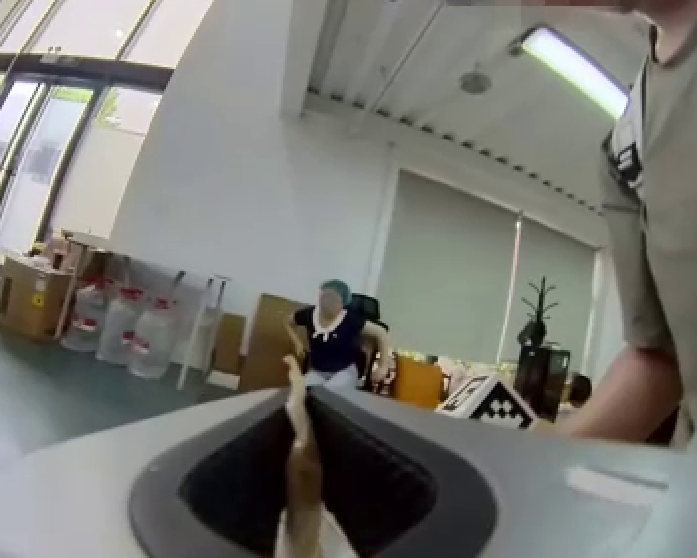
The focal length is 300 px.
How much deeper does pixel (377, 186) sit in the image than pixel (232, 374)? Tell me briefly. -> Close to 0.45 m.
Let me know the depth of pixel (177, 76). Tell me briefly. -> 2.13 m or so.
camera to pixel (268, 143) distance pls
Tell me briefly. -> Depth: 2.40 m.
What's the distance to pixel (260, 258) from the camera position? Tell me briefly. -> Close to 2.39 m.
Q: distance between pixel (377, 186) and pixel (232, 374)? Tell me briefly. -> About 2.08 m.
